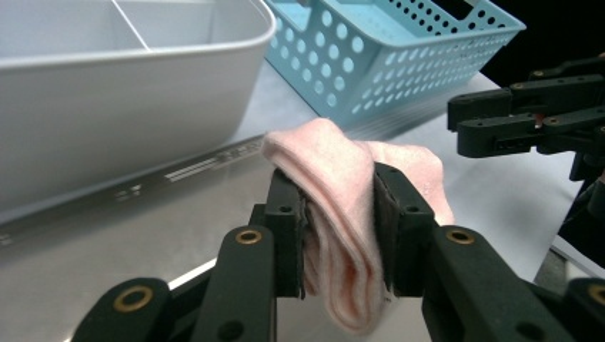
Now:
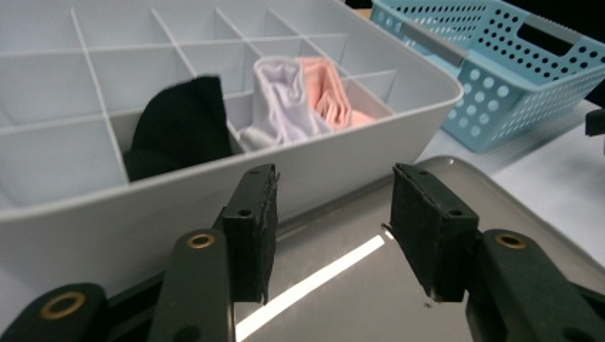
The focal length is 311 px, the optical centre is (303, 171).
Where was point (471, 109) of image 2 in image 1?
[326, 68]
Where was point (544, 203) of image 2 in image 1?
hidden
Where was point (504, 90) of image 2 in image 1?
[359, 43]
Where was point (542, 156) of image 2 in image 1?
[419, 136]
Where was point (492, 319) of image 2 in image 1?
on the gripper
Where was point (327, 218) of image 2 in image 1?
[14, 237]
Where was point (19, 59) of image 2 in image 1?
out of view
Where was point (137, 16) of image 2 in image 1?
out of view
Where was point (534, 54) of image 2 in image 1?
[436, 15]
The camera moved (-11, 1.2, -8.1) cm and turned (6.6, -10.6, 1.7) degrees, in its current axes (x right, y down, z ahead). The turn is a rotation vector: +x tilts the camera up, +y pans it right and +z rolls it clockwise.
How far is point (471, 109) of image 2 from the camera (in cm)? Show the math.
Match in image 1: (326, 68)
Lens distortion: small
With the camera's turn undone = (326, 68) rotated by (-6.6, 10.6, -1.7) degrees = (381, 103)
Disparity in x = 381 - 471 = -90 px
Pixels from centre = 381 - 303 = 78 px
Depth = (focal length · move right - pixels from centre · move ahead) / disparity = (311 · (-11) - 78 · (-8.1)) / (-90) = (-3421 - (-631.8)) / (-90) = -2789.2 / (-90) = 31.0 cm
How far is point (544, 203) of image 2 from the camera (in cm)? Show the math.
Match in image 1: hidden, so can't triangulate
Depth by eye ≈ 28.7 cm
